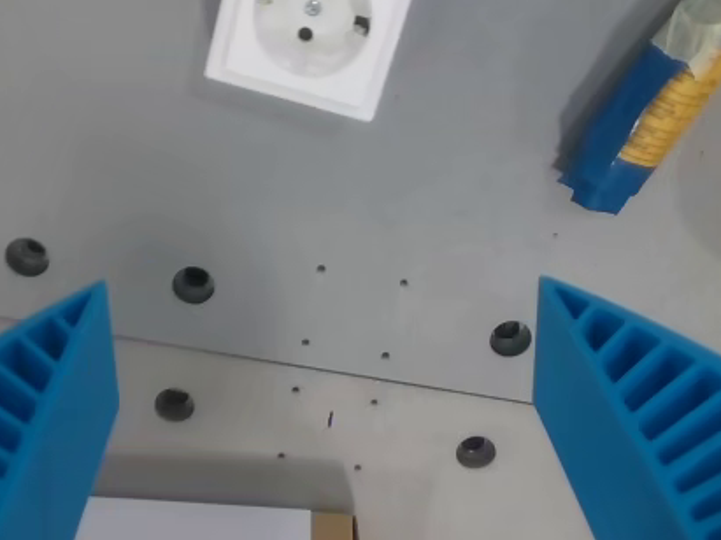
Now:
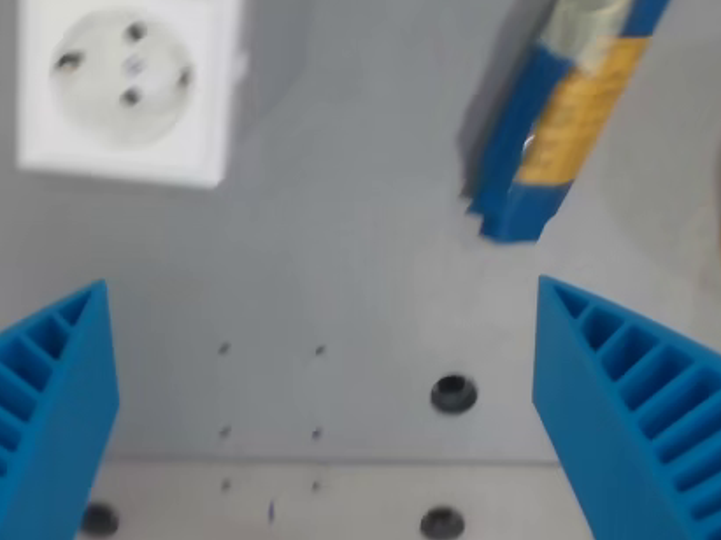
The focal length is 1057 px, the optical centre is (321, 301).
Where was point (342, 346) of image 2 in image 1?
[423, 282]
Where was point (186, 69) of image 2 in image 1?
[365, 17]
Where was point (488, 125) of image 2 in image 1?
[589, 108]
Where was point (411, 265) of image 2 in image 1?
[497, 220]
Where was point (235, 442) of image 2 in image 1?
[312, 353]
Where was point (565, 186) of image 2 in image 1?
[650, 170]
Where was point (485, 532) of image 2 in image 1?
[512, 464]
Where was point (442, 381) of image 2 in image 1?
[502, 326]
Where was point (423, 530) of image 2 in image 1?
[458, 454]
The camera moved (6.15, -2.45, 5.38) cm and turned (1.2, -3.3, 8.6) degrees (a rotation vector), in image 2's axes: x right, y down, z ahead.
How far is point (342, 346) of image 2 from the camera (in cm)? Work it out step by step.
Same point in image 1: (423, 282)
Lens distortion: small
Without the rotation = (423, 282) rotated by (-1.2, 3.3, -8.6) degrees = (482, 284)
Shift in x = 482 - 342 = 140 px
Pixels from centre = 482 - 321 = 161 px
Depth = (focal length · move right - pixels from centre · move ahead) / shift = (1057 · 6.15 - 161 · 5.38) / 140 = (6500.55 - 866.18) / 140 = 5634.37 / 140 = 40.2 cm
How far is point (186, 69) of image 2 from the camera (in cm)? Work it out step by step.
Same point in image 1: (365, 17)
Lens distortion: small
Without the rotation = (365, 17) rotated by (-1.2, 3.3, -8.6) degrees = (384, 32)
Shift in x = 384 - 186 = 198 px
Pixels from centre = 384 - 321 = 63 px
Depth = (focal length · move right - pixels from centre · move ahead) / shift = (1057 · 6.15 - 63 · 5.38) / 198 = (6500.55 - 338.94) / 198 = 6161.61 / 198 = 31.1 cm
